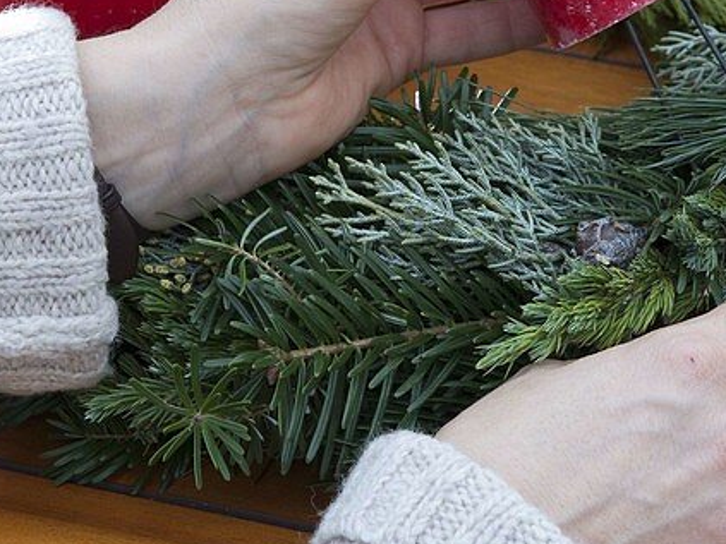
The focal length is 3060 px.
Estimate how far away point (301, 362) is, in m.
0.703
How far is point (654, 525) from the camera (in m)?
0.680
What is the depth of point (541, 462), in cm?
67.8
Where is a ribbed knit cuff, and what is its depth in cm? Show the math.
Location: (23, 206)
Edges: (0, 18), (42, 392)
Apparent size = √((42 − 0)² + (392 − 18)²) = 376 px
Real size ≈ 8.8 cm
Distance from the camera = focal length × real size ÷ apparent size = 3060 × 8.8 ÷ 376 = 71.6 cm
